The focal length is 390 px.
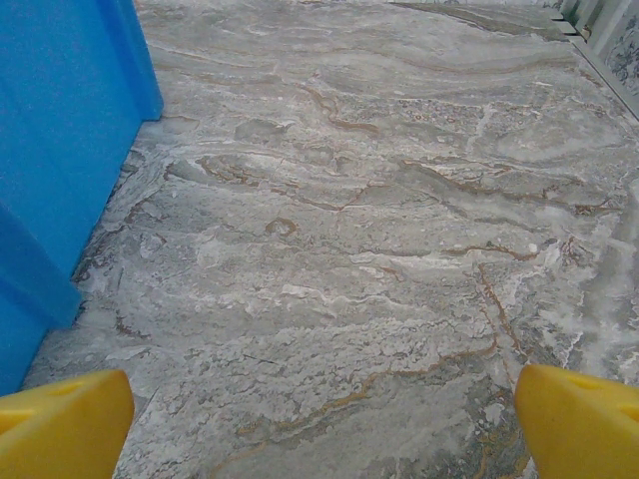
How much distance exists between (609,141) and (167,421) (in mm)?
287

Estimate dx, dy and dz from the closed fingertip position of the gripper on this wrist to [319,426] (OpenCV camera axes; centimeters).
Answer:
(-0.1, 3.1, 4.6)

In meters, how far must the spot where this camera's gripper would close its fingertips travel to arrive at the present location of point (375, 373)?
0.06

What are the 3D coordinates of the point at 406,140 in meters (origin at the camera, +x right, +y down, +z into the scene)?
(0.052, -0.061, 0.236)

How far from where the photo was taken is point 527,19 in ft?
1.12

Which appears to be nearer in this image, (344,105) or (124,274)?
(124,274)

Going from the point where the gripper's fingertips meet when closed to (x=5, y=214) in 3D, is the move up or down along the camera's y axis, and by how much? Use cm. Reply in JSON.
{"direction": "up", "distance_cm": 4.3}

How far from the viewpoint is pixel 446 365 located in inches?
6.03

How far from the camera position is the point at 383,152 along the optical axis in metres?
0.23

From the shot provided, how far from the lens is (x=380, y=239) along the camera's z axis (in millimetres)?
190

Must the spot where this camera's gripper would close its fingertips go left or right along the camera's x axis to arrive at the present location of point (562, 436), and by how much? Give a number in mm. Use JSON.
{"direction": "right", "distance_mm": 48}

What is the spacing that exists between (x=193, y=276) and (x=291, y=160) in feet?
0.29

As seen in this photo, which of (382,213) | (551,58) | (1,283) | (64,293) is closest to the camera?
(1,283)

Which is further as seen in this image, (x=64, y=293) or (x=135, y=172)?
(x=135, y=172)

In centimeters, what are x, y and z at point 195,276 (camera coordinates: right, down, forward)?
(-5.6, 1.7, 17.5)

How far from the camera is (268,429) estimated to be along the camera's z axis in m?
0.14

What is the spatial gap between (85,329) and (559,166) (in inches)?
10.17

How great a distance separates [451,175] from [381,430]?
14.2 cm

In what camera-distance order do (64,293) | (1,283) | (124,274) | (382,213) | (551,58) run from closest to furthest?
(1,283)
(64,293)
(124,274)
(382,213)
(551,58)

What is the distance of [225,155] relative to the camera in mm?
224

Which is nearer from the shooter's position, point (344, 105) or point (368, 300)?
point (368, 300)

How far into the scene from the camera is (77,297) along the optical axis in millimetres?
158

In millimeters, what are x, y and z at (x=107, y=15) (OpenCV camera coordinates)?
(-101, -107, 183)

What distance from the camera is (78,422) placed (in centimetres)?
7.5

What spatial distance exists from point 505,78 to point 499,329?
205 mm

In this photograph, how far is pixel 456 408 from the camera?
144 mm

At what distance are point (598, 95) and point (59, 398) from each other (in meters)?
0.34
